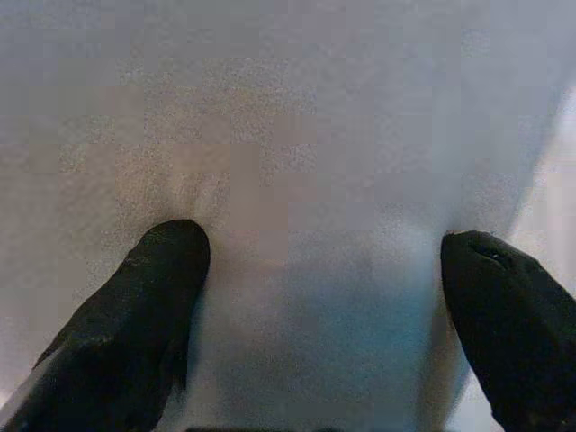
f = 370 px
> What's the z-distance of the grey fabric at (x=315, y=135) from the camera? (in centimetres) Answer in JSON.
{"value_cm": 9}
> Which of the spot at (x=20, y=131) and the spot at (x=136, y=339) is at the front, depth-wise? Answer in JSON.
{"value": "spot at (x=136, y=339)"}
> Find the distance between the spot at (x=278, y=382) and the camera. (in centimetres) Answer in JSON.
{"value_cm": 9}
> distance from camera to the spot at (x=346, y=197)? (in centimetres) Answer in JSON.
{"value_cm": 9}
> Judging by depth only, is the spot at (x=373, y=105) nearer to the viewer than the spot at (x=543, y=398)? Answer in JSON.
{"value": false}
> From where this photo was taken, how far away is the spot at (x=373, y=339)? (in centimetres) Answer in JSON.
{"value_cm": 9}
